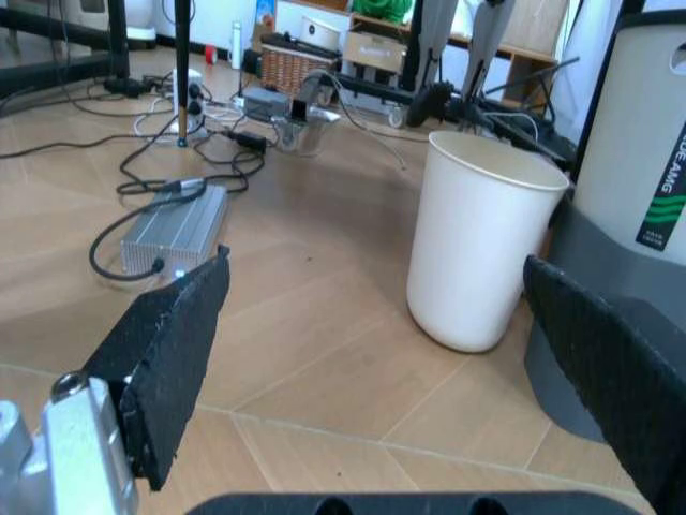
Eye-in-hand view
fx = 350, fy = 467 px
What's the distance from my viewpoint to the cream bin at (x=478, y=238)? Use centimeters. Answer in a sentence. The cream bin at (x=478, y=238) sits about 51.9 centimetres away.
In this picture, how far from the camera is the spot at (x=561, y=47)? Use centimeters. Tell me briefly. 213.7 centimetres or so.
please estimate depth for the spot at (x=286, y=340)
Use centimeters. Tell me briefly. 56.6 centimetres.
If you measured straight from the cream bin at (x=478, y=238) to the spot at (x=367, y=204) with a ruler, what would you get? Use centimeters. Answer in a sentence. I get 54.8 centimetres.
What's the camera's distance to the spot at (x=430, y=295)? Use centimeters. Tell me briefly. Roughly 59.3 centimetres.
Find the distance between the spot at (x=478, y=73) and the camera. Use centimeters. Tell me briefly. Estimated at 124.4 centimetres.
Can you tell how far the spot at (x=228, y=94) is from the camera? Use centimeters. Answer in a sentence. It's about 180.9 centimetres away.
